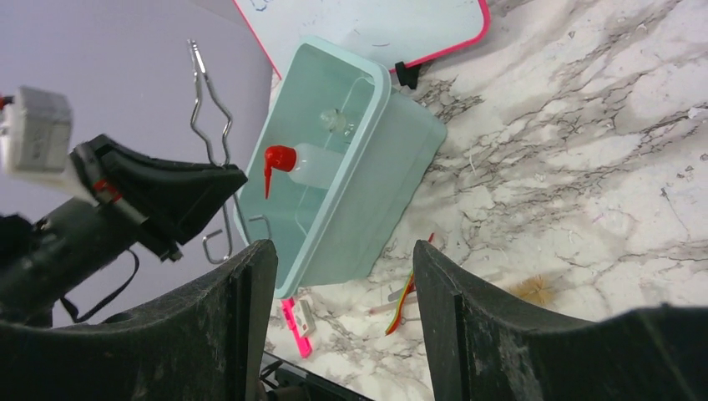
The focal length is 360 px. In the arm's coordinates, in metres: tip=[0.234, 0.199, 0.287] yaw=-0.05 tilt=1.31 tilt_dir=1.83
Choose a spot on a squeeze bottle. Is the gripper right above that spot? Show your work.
Squeeze bottle: at (308, 162)
Where the gripper would land: (583, 280)
Gap right in the picture ≈ -0.279 m
Gap up in the picture ≈ 0.174 m
Picture right, in the arm's axes = (cos(yaw), sin(yaw)) = (cos(-0.05), sin(-0.05)) = (0.999, -0.050)
Picture up, in the arm's axes = (-sin(yaw), cos(yaw)) = (0.050, 0.999)
Move = gap right × picture right + gap up × picture up = -0.279 × (0.999, -0.050) + 0.174 × (0.050, 0.999) = (-0.270, 0.188) m
Goal = tip + move = (0.234, 0.199) + (-0.270, 0.188) = (-0.036, 0.387) m
Distance to move = √((-0.270)² + 0.188²) = 0.329 m
Lined up (within 0.02 m)? 0.329 ≥ 0.02, so no
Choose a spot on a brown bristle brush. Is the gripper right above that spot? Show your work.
Brown bristle brush: at (532, 290)
Where the gripper would land: (583, 280)
Gap right in the picture ≈ -0.046 m
Gap up in the picture ≈ -0.006 m
Picture right, in the arm's axes = (cos(yaw), sin(yaw)) = (cos(-0.05), sin(-0.05)) = (0.999, -0.050)
Picture up, in the arm's axes = (-sin(yaw), cos(yaw)) = (0.050, 0.999)
Move = gap right × picture right + gap up × picture up = -0.046 × (0.999, -0.050) + (-0.006) × (0.050, 0.999) = (-0.046, -0.004) m
Goal = tip + move = (0.234, 0.199) + (-0.046, -0.004) = (0.188, 0.195) m
Distance to move = √((-0.046)² + (-0.004)²) = 0.046 m
Lined up (within 0.02 m)? 0.046 ≥ 0.02, so no
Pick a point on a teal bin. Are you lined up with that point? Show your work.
Teal bin: at (332, 223)
Where the gripper would land: (583, 280)
Gap right in the picture ≈ -0.193 m
Gap up in the picture ≈ 0.068 m
Picture right, in the arm's axes = (cos(yaw), sin(yaw)) = (cos(-0.05), sin(-0.05)) = (0.999, -0.050)
Picture up, in the arm's axes = (-sin(yaw), cos(yaw)) = (0.050, 0.999)
Move = gap right × picture right + gap up × picture up = -0.193 × (0.999, -0.050) + 0.068 × (0.050, 0.999) = (-0.189, 0.078) m
Goal = tip + move = (0.234, 0.199) + (-0.189, 0.078) = (0.045, 0.277) m
Distance to move = √((-0.189)² + 0.078²) = 0.204 m
Lined up (within 0.02 m)? 0.204 ≥ 0.02, so no
